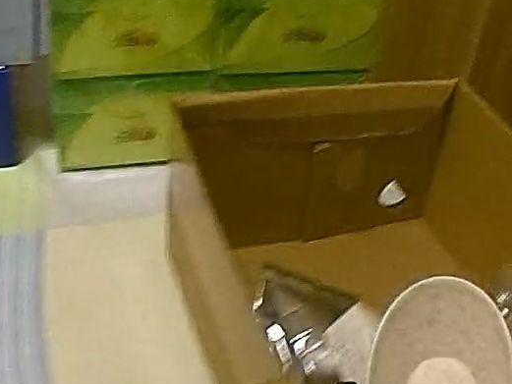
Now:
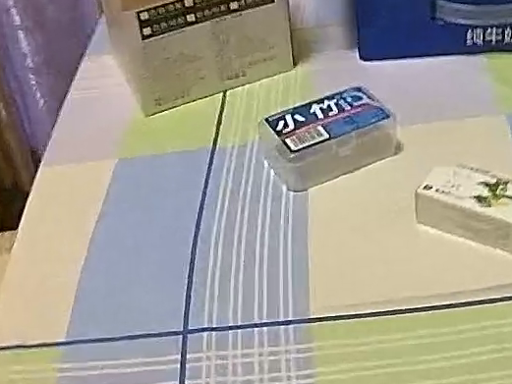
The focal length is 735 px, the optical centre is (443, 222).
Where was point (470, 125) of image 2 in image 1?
out of view
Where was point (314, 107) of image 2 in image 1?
out of view
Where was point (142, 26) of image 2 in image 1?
out of view
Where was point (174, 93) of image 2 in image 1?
out of view
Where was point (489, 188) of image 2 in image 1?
out of view
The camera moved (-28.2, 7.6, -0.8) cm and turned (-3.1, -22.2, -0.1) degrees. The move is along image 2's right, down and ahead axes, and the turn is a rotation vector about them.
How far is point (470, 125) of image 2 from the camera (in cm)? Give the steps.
Match in image 1: out of view, so can't triangulate
Depth ~ 54.5 cm
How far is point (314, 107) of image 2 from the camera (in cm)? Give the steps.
Match in image 1: out of view, so can't triangulate
Depth ~ 50.4 cm
